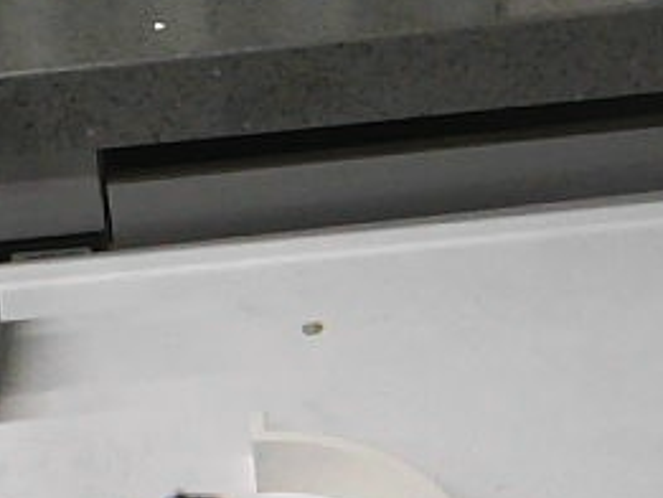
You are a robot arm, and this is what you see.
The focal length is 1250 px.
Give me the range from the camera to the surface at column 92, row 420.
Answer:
Around 465 mm
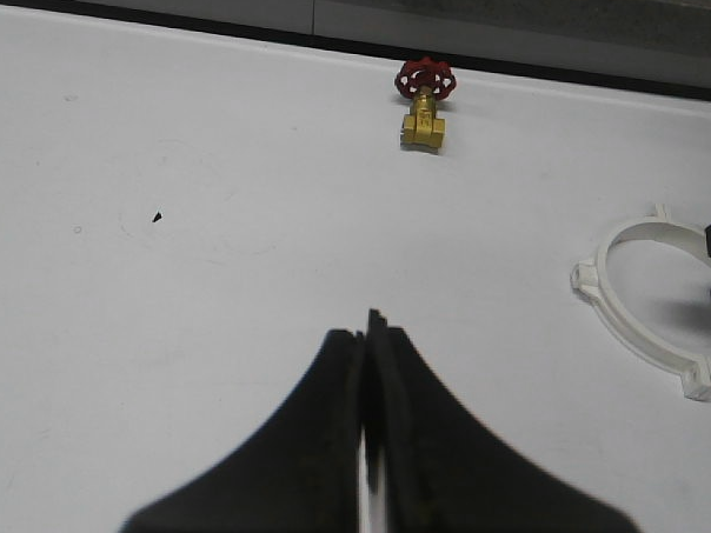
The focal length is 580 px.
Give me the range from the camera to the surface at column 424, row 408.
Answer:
Around 88 mm
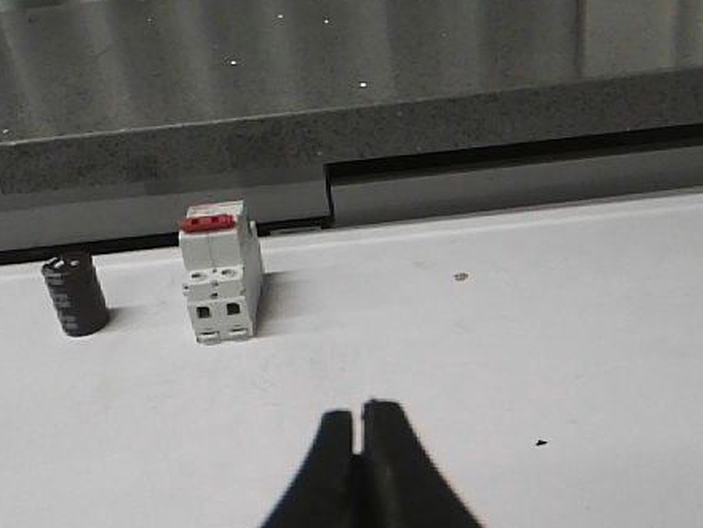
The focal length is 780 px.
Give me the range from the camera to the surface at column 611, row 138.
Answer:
Around 579 mm
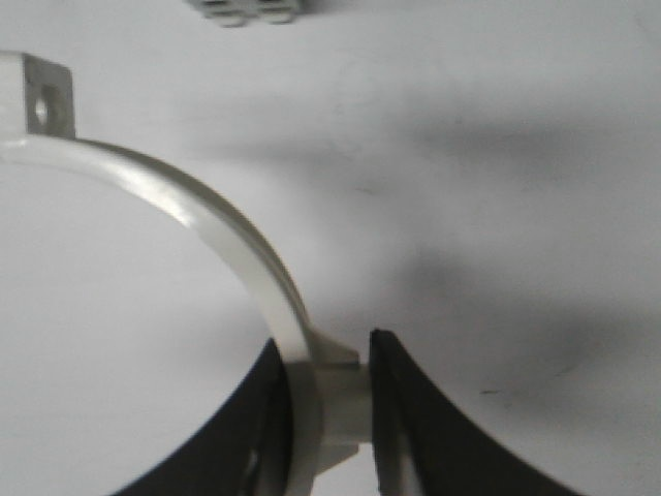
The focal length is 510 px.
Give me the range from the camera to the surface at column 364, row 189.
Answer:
Around 195 mm
